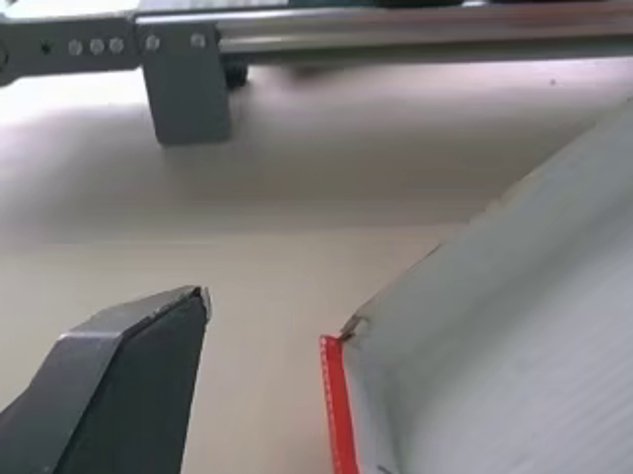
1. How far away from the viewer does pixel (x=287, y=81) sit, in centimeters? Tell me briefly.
The depth of pixel (x=287, y=81) is 51.9 cm.
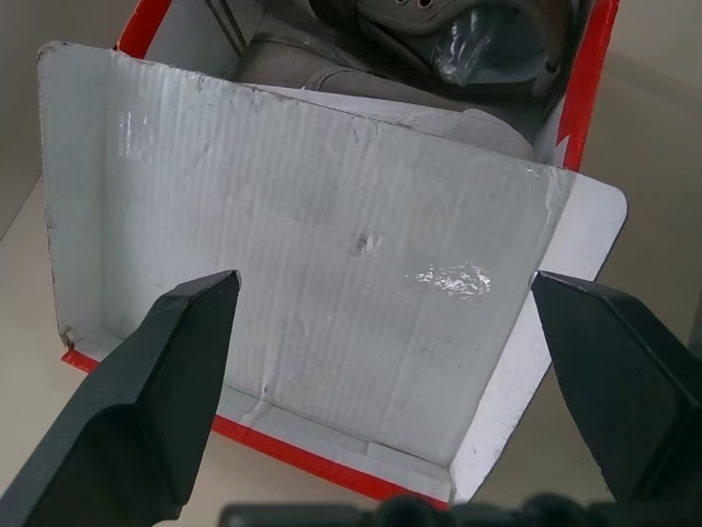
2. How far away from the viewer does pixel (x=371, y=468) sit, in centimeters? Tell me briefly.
The depth of pixel (x=371, y=468) is 20.1 cm.
